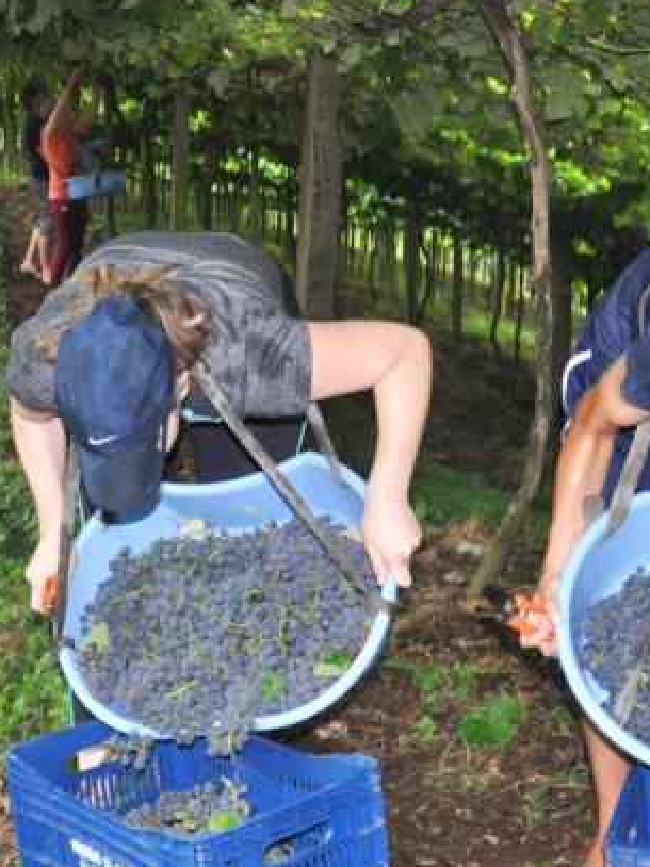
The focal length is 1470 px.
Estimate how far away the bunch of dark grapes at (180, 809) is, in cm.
298.8
